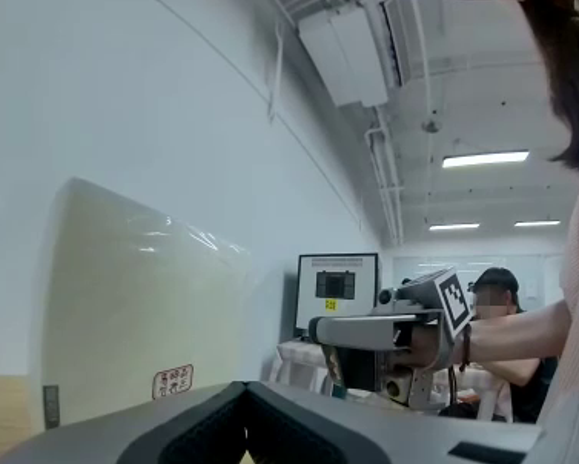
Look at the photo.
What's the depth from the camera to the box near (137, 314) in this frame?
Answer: 0.144 m
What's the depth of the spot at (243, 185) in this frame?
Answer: 1.030 m
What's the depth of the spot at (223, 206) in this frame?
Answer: 0.904 m
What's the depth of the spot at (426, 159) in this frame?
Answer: 3.138 m
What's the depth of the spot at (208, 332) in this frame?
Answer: 0.211 m
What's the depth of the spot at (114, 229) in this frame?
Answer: 0.136 m
